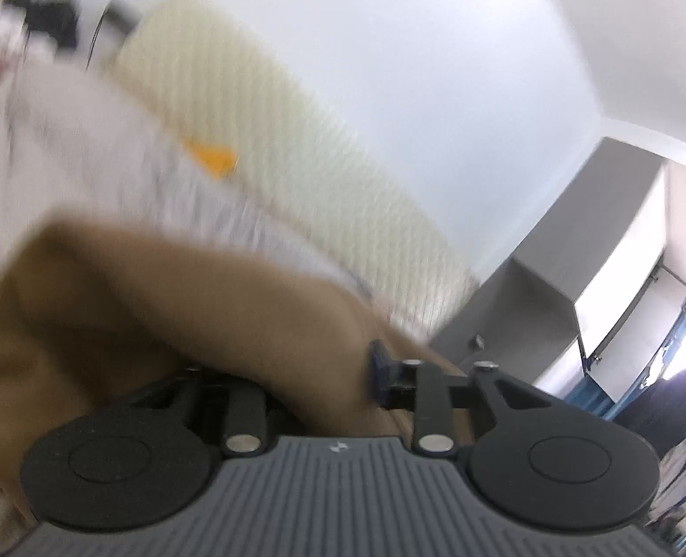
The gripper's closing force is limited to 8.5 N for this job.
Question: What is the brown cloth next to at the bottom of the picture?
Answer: The brown cloth is next to the black gripper's fingers.

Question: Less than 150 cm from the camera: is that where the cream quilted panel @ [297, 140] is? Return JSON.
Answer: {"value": true}

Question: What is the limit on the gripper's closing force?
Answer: The closing force is limited to 8.5 N.

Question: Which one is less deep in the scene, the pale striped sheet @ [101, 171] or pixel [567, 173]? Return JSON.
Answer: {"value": "pale striped sheet @ [101, 171]"}

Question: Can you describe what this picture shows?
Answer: A tilted, slightly blurred view of a room shows a black gripper at a brown cloth, with a pale covered surface, a cream panel and grey and white cabinets behind it.

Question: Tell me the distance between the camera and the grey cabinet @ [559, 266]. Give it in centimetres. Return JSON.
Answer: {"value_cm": 147.0}

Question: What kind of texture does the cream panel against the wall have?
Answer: It has a quilted texture with a small repeating pattern.

